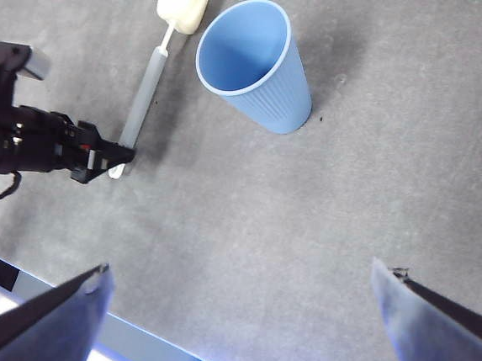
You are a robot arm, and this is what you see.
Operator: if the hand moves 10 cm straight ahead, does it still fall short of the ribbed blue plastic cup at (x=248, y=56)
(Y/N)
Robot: Y
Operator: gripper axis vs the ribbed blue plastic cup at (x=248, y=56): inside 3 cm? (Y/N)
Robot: N
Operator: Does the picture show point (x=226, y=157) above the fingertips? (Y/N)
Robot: Y
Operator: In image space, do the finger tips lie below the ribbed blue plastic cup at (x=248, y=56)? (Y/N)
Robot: Y
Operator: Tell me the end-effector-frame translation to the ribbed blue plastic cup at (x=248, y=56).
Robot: 0.3 cm to the right, 6.9 cm up, 26.6 cm forward
